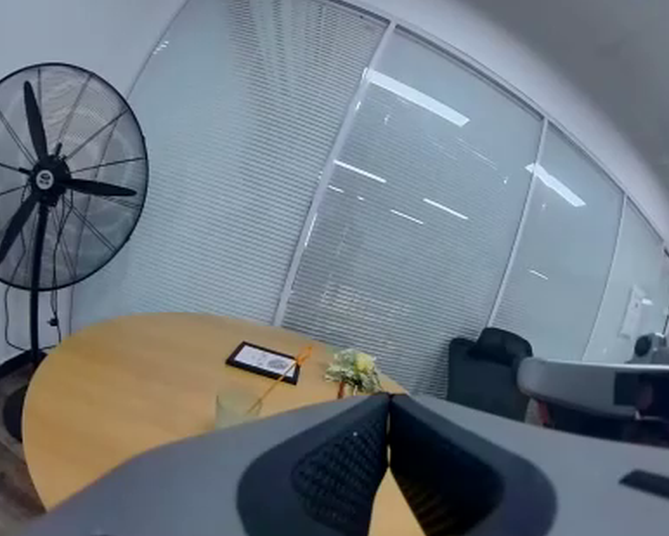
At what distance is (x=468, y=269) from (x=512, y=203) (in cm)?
46.9

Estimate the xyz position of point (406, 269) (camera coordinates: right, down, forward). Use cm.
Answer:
(34.1, 0.8, 121.1)

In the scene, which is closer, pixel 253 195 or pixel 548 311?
pixel 253 195

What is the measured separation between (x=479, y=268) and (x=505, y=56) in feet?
4.53

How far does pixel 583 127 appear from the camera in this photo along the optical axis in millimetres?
1230

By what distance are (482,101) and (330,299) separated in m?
1.35

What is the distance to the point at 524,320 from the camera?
50.63 inches

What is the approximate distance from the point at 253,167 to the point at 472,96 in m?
1.20

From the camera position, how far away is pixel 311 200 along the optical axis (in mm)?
1151

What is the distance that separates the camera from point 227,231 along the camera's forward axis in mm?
1132

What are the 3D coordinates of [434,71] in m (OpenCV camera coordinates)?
(0.488, -1.051, 1.127)

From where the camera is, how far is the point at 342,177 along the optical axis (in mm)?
1153

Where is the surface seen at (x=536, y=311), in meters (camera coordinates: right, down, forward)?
(1.216, 0.272, 1.288)

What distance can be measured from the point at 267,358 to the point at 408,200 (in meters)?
0.90

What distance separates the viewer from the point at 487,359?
1130 millimetres

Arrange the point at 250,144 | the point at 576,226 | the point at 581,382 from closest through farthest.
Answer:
the point at 581,382
the point at 250,144
the point at 576,226

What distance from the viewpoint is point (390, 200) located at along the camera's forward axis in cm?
117.6

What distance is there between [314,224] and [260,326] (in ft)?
1.62

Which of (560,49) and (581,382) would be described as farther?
(560,49)

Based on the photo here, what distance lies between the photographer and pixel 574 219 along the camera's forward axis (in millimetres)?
1261

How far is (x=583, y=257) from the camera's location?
50.82 inches

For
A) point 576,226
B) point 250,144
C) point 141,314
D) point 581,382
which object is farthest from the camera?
point 576,226

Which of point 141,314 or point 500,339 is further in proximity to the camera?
point 500,339
